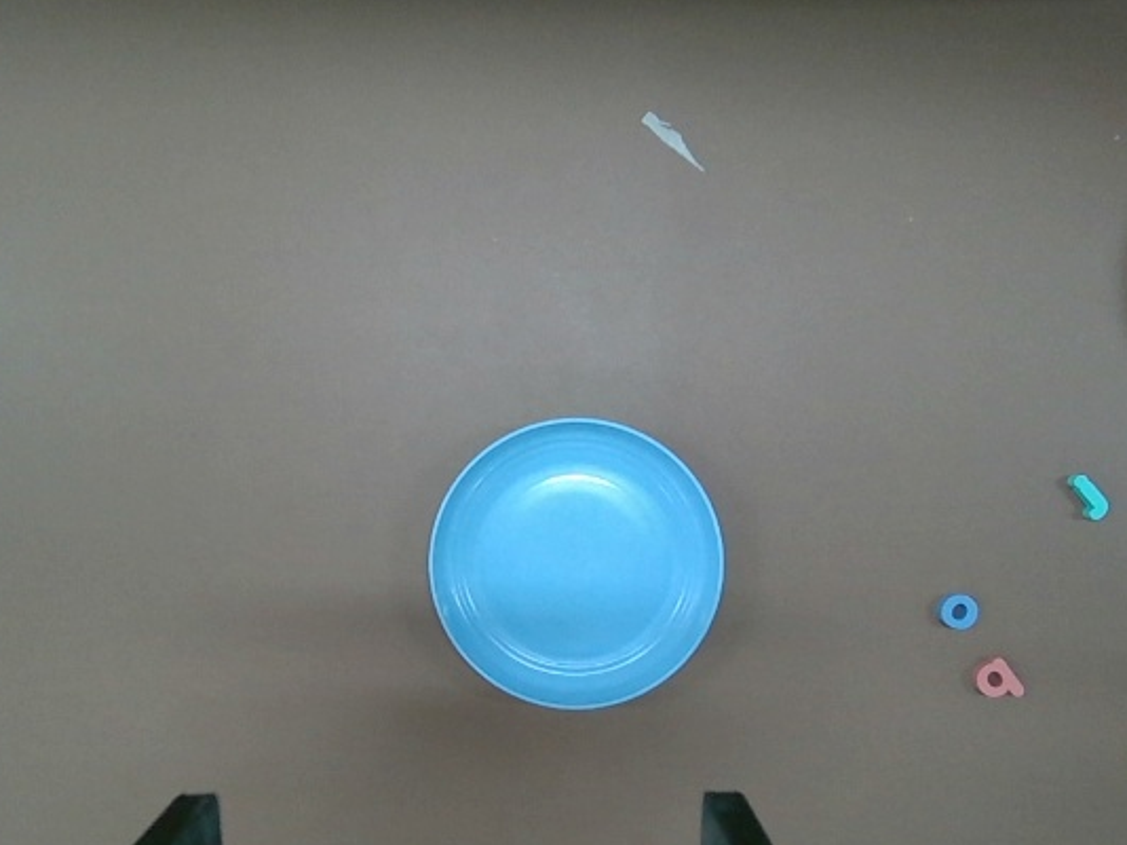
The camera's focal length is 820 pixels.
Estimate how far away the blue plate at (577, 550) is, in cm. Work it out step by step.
Physical size ~ 19.6 cm
Edge pixels: (474, 667), (680, 460)
Size in pixels = sqrt((680 - 474)**2 + (667 - 460)**2) = 292 px
Distance = focal length * physical size / size in pixels = 820 * 19.6 / 292 = 55.0 cm
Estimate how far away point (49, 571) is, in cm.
58.2
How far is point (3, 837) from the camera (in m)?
0.60
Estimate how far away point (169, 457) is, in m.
0.57
